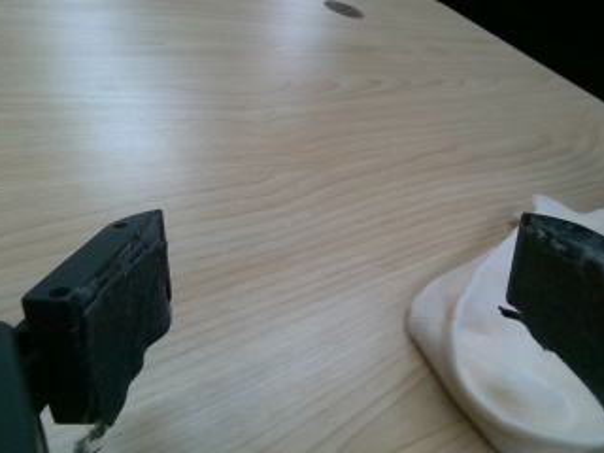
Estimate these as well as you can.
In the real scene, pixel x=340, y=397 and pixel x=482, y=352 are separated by 0.060 meters, point to point.
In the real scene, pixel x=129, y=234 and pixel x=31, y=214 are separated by 0.101 meters, point to point.
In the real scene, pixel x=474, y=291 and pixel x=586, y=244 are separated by 0.106 meters, point to point.
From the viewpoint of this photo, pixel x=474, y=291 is 0.179 meters away.
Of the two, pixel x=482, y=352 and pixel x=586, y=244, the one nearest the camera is pixel x=586, y=244.
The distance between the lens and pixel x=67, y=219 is 0.158 meters.
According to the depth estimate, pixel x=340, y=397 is 0.139 meters from the camera.
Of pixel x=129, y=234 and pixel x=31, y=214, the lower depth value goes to pixel x=129, y=234.
